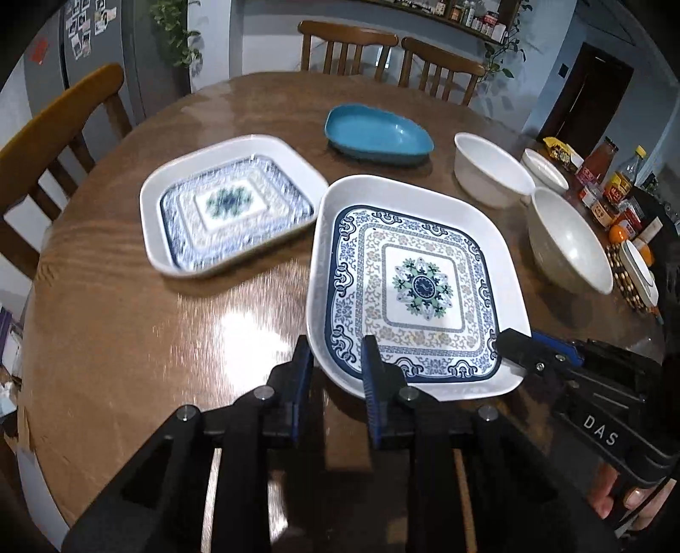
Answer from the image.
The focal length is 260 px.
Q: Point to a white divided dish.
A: no white divided dish in view
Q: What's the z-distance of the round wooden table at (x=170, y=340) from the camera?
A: around 0.135m
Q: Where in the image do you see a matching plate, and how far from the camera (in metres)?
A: (x=229, y=204), 0.190m
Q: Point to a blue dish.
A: (x=378, y=136)
